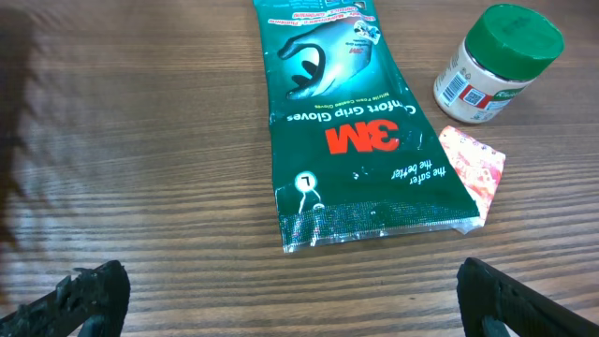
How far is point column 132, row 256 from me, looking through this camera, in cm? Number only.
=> 20.6
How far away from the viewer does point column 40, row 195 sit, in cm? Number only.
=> 21.9
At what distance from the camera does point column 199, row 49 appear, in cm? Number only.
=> 30.5
